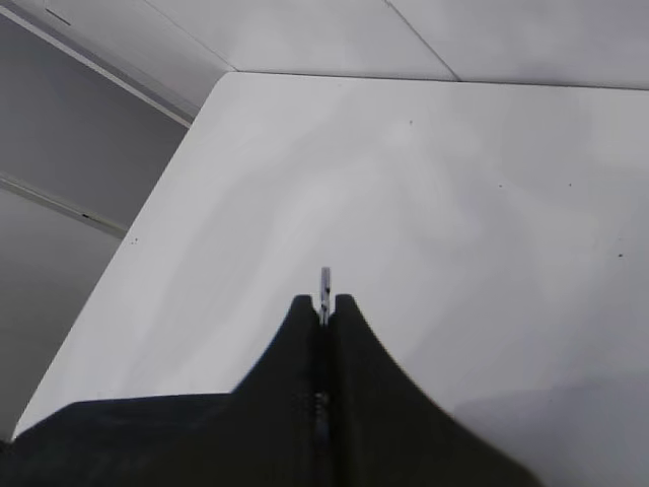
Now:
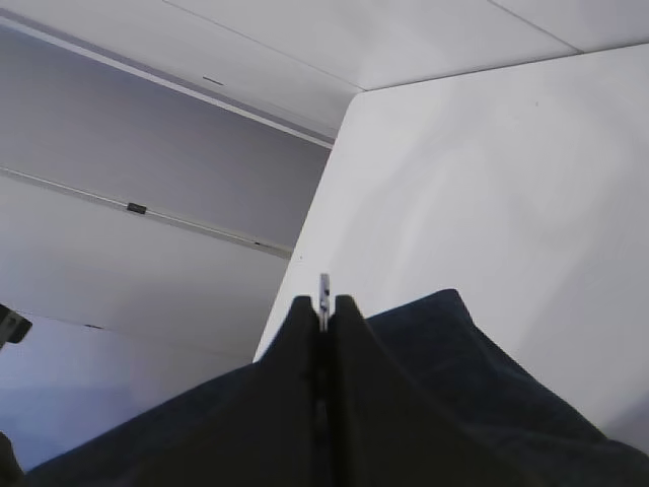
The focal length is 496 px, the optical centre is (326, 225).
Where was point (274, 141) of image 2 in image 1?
[123, 105]
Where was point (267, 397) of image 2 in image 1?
on the gripper
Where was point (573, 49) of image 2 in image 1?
[453, 75]
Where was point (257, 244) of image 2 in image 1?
[84, 216]
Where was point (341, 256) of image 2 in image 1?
[184, 244]
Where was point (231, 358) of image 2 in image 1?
[30, 343]
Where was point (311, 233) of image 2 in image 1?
[153, 214]
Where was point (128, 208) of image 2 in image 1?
out of view
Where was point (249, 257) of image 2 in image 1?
[72, 230]
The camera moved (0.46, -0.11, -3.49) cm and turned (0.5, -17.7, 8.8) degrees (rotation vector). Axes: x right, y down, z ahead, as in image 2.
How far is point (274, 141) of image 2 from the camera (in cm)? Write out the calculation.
Same point in image 1: (123, 105)
Lens distortion: small
With the camera's turn undone = (123, 105) rotated by (-0.5, 17.7, -8.8) degrees = (272, 137)
Shift in y = 137 - 141 = -4 px, too small to triangulate
Depth by eye ≈ 106.6 cm
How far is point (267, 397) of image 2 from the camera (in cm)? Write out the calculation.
Same point in image 1: it moves with the camera, so can't triangulate
Depth by eye ≈ 7.6 cm
